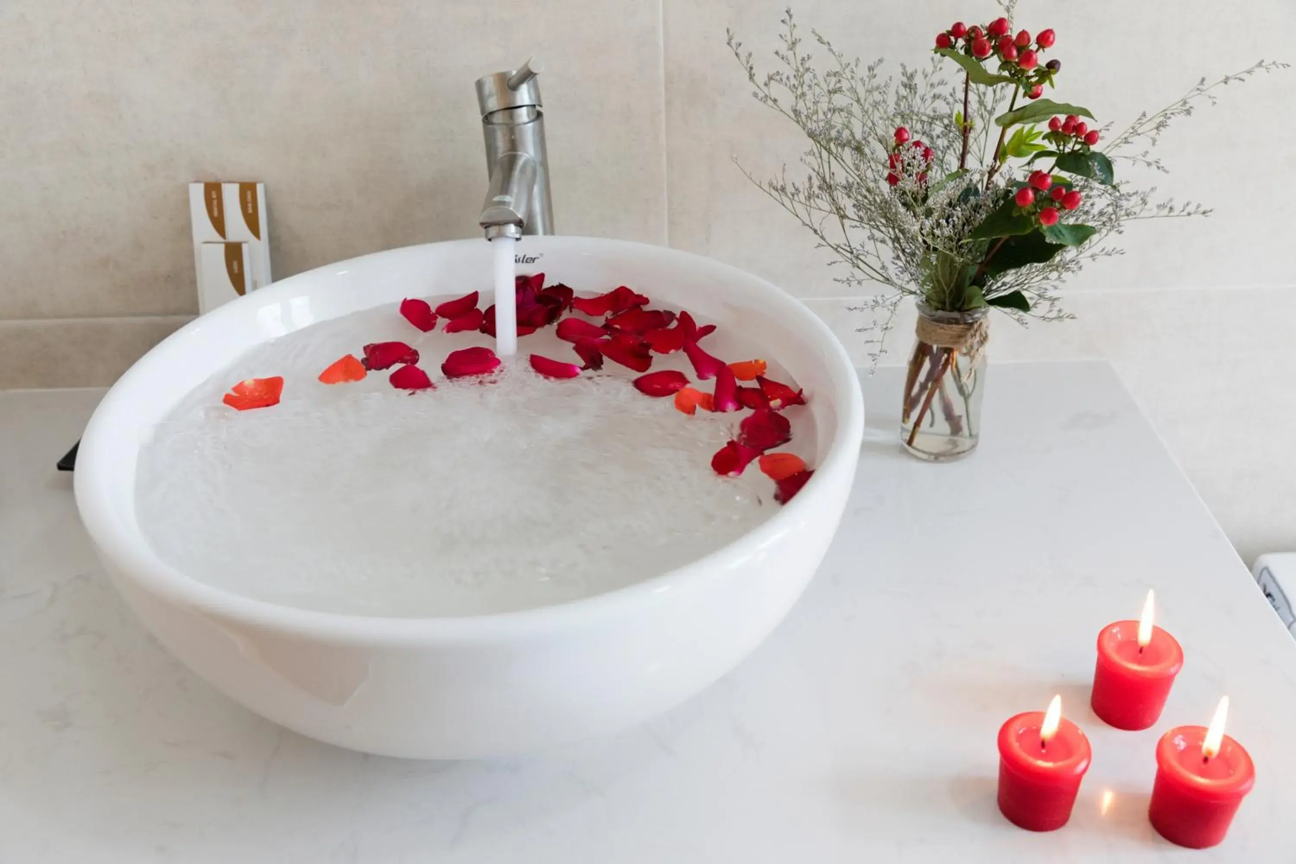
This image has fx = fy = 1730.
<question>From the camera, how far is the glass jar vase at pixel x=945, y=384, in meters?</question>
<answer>Around 1.150 m.</answer>
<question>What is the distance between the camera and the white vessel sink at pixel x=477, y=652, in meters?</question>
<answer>Around 0.779 m.</answer>
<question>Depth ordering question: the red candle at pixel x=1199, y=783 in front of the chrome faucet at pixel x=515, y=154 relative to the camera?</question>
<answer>Yes.</answer>
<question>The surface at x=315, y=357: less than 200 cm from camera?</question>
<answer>Yes.</answer>
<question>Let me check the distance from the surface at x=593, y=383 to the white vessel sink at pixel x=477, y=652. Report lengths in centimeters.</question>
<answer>Around 35.1 cm.</answer>
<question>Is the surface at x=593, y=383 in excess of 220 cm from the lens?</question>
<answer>No.</answer>
